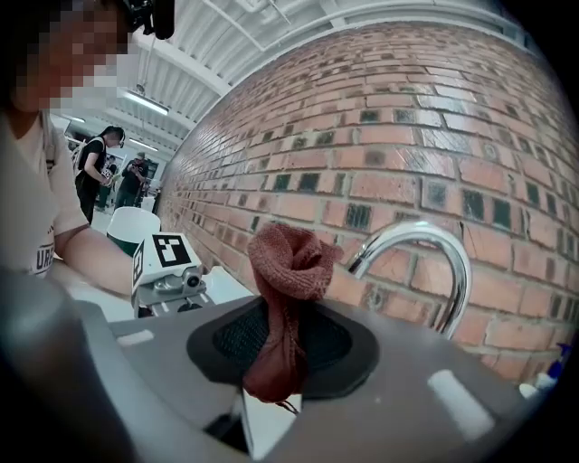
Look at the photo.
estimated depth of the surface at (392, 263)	7 in
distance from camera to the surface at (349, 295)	8 in
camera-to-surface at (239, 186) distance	18 in
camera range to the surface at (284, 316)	4 in
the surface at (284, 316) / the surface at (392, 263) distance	7 in
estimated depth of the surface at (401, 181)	7 in
